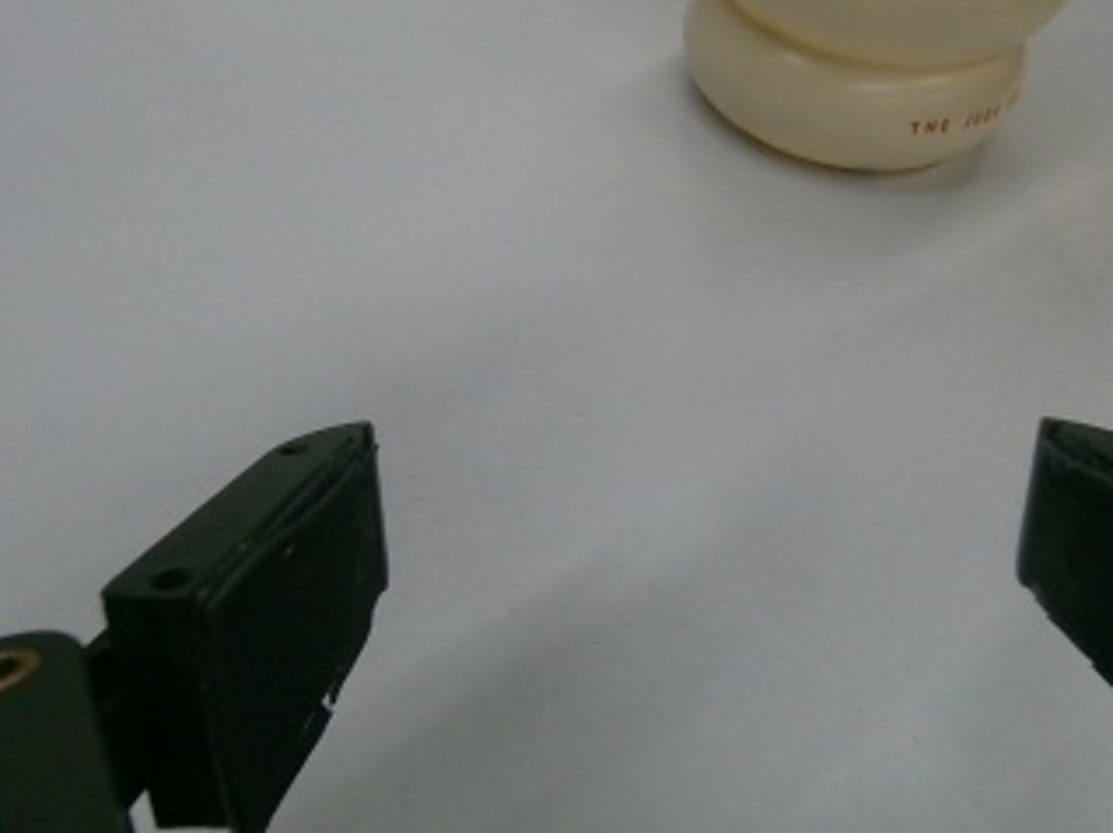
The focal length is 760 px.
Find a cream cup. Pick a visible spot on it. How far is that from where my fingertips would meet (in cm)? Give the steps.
Where the fingertips would meet: pixel (688, 463), depth: about 11.4 cm
Cream cup: pixel (859, 99), depth: about 19.8 cm
Ahead = object depth - fingertip depth = 19.8 - 11.4 = 8.4 cm
Right of the fingertips: about 5.2 cm
Down from the fingertips: about -8.9 cm
Total distance = sqrt(ahead^2 + right^2 + down^2) = sqrt(8.4^2 + 5.2^2 + (-8.9)^2) = 13.3 cm
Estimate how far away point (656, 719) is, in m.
0.129
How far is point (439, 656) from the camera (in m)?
0.132
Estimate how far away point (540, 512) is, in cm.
15.0
